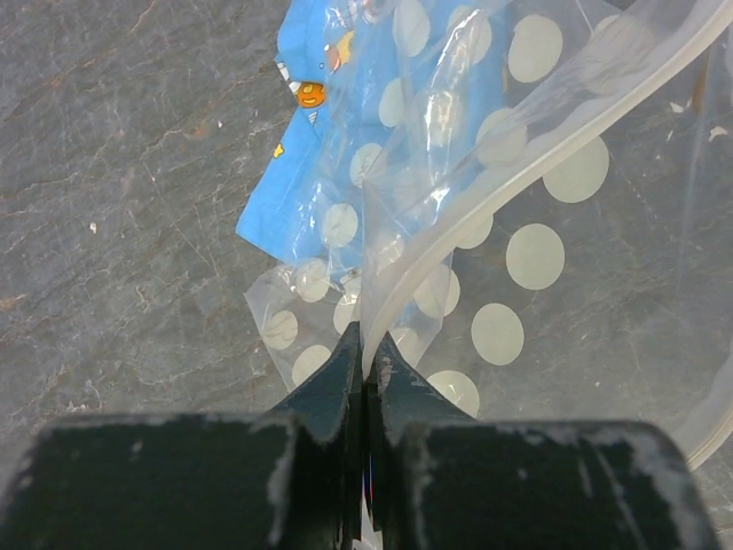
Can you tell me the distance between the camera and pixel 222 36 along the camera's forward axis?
360 mm

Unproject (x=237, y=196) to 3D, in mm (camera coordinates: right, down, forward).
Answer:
(-102, -58, 336)

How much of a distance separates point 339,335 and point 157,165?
21.3 centimetres

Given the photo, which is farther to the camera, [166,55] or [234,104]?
[166,55]

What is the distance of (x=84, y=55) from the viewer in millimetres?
407

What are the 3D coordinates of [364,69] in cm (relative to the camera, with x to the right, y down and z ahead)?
(-0.6, -13.2, 28.7)

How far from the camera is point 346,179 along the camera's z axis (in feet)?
0.990

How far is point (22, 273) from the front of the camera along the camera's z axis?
1.299 ft

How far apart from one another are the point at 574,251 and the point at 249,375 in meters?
0.228

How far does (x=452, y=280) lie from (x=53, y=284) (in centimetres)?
34.3

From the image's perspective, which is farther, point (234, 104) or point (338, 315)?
point (234, 104)

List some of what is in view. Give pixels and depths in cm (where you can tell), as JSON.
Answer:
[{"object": "clear dotted zip-top bag", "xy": [551, 298]}, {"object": "blue patterned cloth", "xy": [331, 139], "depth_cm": 30.9}]

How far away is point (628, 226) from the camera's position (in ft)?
0.833

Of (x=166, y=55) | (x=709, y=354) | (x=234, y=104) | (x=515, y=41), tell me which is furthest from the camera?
(x=166, y=55)

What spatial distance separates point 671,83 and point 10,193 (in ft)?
1.764

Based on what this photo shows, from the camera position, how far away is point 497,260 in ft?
0.893

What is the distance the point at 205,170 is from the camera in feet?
1.143

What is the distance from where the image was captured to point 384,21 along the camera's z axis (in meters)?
0.280
